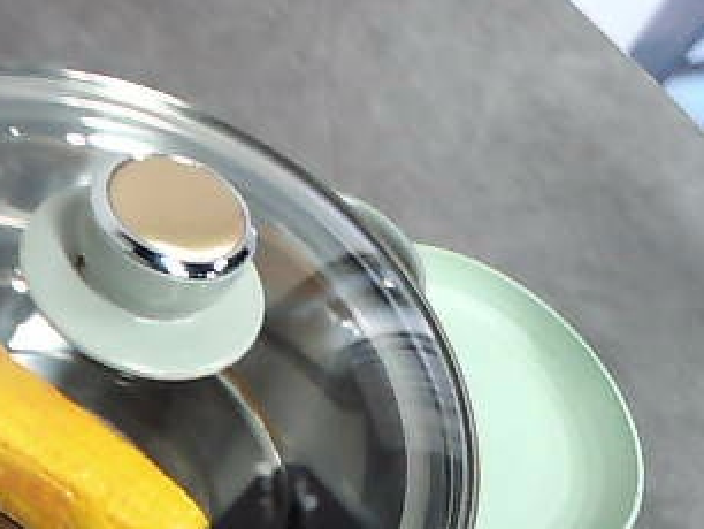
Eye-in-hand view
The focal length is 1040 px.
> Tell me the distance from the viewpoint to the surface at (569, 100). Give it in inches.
34 inches
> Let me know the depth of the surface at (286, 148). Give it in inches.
26 inches
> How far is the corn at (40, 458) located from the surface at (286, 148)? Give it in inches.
14 inches
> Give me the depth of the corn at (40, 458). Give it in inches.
13 inches
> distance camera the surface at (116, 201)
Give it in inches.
11 inches
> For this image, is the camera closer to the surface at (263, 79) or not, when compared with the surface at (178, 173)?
No
